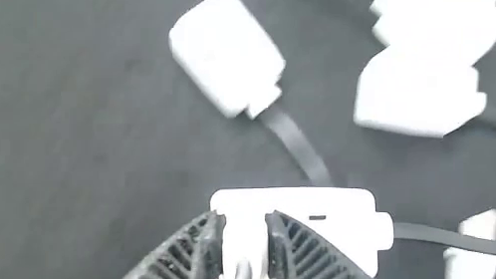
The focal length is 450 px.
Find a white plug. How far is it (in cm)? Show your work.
Location: (222, 47)
Edges: (190, 9), (270, 104)
Size in pixels = √((270 − 190)² + (104 − 9)²) = 124 px
Physical size ≈ 5.9 cm
Distance = focal length × physical size ÷ size in pixels = 450 × 5.9 ÷ 124 = 21.4 cm
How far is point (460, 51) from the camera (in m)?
0.228
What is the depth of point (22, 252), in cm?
20.0
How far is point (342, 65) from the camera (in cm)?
23.9
